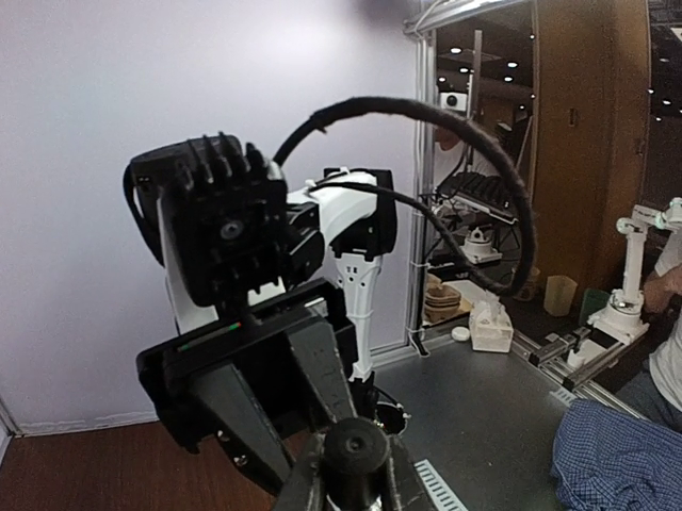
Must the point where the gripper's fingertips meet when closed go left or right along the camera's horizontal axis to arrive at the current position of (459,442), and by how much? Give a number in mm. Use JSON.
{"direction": "right", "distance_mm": 194}

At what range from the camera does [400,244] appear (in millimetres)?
776

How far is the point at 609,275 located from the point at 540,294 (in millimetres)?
605

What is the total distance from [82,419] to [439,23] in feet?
3.489

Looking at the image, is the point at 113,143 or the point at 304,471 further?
the point at 113,143

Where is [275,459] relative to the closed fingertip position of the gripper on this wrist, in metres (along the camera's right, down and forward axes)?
(-0.026, 0.011, 0.012)

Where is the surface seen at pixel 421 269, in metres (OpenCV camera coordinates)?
(0.159, 0.008, 0.797)

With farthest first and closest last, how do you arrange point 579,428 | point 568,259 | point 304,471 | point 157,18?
point 568,259
point 579,428
point 157,18
point 304,471

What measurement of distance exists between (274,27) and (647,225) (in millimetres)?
994

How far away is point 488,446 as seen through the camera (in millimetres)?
552

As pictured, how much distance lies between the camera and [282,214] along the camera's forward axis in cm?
10.5

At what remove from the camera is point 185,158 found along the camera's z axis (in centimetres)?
8.8

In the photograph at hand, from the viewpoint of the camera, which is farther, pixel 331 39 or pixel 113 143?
pixel 331 39

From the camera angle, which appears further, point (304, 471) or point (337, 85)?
point (337, 85)

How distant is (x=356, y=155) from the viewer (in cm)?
66.3

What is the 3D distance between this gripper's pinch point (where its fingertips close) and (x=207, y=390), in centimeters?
6.0

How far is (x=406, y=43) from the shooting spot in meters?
0.615

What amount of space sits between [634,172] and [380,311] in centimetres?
260.5

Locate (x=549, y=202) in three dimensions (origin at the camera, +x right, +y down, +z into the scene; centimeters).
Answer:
(159.7, -51.2, 255.5)

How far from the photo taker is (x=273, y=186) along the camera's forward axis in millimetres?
95

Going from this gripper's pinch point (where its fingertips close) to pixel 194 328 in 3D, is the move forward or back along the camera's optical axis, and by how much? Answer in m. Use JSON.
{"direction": "forward", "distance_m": 0.050}

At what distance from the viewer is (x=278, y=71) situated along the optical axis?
0.552 metres

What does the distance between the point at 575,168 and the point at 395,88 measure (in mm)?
2301

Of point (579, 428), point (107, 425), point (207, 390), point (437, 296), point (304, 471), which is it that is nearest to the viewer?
point (304, 471)

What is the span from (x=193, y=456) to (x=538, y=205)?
2927 millimetres

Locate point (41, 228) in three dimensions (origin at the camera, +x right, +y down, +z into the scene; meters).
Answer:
(-0.546, -0.067, 0.468)

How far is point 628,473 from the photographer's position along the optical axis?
0.418 metres
